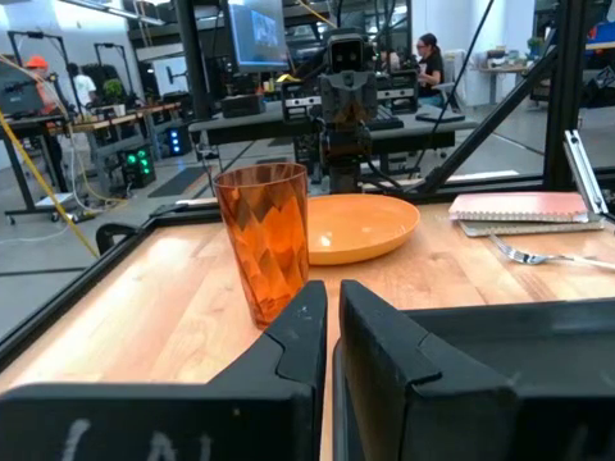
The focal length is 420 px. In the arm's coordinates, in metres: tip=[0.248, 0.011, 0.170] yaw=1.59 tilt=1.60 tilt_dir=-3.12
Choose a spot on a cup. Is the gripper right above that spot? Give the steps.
Cup: pixel (263, 241)
Going straight down, the gripper lands: below the image
Gap right in the image ≈ -0.048 m
Gap up in the image ≈ 0.254 m
Image right, in the arm's axes = (cos(yaw), sin(yaw)) = (cos(1.59), sin(1.59)) = (-0.019, 1.000)
Image up, in the arm's axes = (-sin(yaw), cos(yaw)) = (-1.000, -0.019)
Move = gap right × image right + gap up × image up = -0.048 × (-0.019, 1.000) + 0.254 × (-1.000, -0.019) = (-0.253, -0.053) m
New position = tip + move = (0.248, 0.011) + (-0.253, -0.053) = (-0.005, -0.042) m
Distance to move = √((-0.253)² + (-0.053)²) = 0.258 m
Lined up (within 0.02 m)? 0.258 ≥ 0.02, so no
